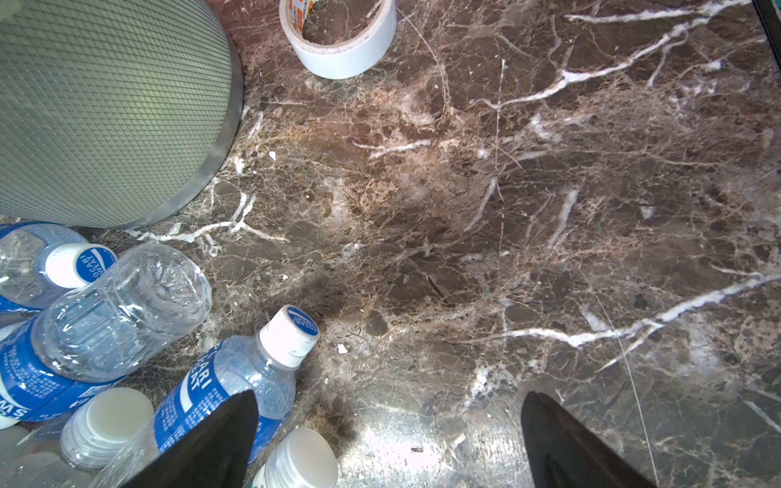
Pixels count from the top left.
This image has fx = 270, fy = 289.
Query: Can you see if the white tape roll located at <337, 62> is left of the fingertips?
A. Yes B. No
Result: A. Yes
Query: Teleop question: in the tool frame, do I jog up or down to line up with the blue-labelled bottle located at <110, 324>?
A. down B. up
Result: A. down
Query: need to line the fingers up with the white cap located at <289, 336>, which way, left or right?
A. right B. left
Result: B. left
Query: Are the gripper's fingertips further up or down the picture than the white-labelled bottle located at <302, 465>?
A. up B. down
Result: A. up
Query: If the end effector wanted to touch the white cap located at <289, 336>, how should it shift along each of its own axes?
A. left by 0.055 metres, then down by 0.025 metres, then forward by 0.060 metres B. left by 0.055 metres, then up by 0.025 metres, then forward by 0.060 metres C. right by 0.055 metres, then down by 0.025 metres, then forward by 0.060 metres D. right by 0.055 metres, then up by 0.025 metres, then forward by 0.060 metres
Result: A. left by 0.055 metres, then down by 0.025 metres, then forward by 0.060 metres
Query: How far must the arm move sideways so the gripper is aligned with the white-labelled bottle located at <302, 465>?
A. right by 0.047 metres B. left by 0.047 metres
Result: B. left by 0.047 metres
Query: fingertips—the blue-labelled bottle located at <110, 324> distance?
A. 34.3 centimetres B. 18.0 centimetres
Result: B. 18.0 centimetres
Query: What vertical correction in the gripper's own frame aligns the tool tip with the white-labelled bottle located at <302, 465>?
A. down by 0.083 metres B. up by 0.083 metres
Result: A. down by 0.083 metres
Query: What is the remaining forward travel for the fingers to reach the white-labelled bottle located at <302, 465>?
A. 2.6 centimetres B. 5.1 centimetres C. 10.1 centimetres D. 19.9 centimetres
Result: A. 2.6 centimetres
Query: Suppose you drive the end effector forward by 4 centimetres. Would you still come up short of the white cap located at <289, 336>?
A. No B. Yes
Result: B. Yes
